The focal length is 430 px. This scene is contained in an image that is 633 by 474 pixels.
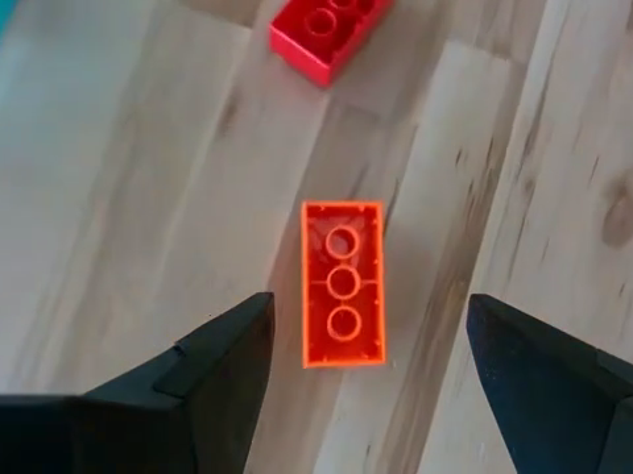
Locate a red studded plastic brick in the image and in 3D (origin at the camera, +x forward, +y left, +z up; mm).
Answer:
(330, 30), at (181, -6, 87)

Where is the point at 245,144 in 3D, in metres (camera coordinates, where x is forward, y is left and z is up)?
(0.196, 0.032, 0.042)

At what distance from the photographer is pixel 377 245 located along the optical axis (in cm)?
17.3

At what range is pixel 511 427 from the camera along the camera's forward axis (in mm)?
84

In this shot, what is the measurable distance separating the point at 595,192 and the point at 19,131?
0.879 ft

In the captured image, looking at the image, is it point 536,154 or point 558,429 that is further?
point 536,154

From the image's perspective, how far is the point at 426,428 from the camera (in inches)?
7.30

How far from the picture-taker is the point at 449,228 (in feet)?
0.644

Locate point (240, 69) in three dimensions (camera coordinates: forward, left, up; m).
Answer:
(0.200, 0.035, 0.078)

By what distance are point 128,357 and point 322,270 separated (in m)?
0.090

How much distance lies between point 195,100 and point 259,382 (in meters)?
0.148

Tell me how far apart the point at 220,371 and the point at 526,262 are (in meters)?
0.172

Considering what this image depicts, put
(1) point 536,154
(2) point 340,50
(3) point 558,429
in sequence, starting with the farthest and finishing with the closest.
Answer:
(1) point 536,154 > (2) point 340,50 > (3) point 558,429

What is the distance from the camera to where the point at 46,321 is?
0.184 metres

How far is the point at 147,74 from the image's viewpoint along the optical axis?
0.198 meters

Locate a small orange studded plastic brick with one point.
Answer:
(343, 285)

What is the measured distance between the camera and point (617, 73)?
210mm

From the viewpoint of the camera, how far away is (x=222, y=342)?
7.7 centimetres

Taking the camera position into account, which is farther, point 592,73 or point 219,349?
point 592,73
